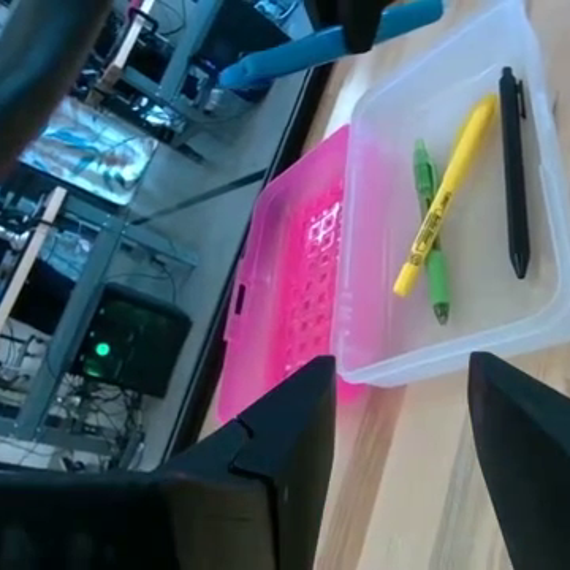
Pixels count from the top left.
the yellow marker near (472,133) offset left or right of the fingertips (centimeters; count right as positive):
+5.6
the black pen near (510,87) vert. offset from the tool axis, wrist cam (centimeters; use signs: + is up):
+6.5
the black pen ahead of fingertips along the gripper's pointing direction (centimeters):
22.4
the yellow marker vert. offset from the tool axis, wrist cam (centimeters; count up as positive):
+3.9
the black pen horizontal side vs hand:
right
